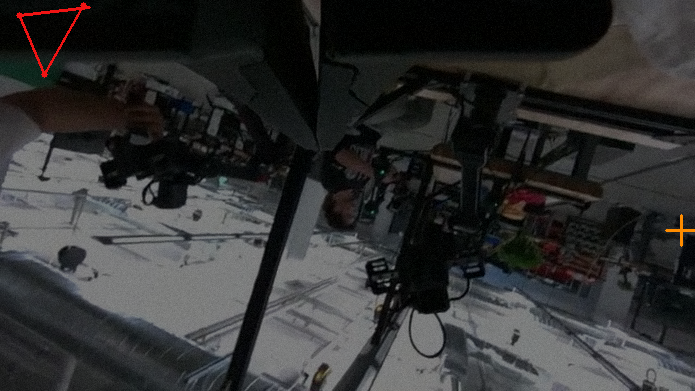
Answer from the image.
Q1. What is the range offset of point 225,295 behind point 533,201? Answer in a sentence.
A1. From the viewpoint, point 225,295 is farther than point 533,201 by approximately 2.96 meters.

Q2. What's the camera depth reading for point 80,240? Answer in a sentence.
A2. The estimated depth of point 80,240 from the camera is 4.95 meters.

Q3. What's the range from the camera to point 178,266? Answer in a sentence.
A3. Point 178,266 lies at roughly 5.39 meters from the camera.

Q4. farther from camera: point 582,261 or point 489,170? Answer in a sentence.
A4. Of point 582,261 and point 489,170, the camera is farther from point 582,261.

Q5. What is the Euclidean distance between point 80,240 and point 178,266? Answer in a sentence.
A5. Point 80,240 and point 178,266 are 1.37 meters apart.

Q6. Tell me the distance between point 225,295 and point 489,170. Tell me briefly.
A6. Straight-line distance, point 225,295 to point 489,170: 4.34 meters.

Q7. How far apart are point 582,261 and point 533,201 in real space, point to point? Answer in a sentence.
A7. Point 533,201 lies at a distance from point 582,261 of about 4.39 meters.

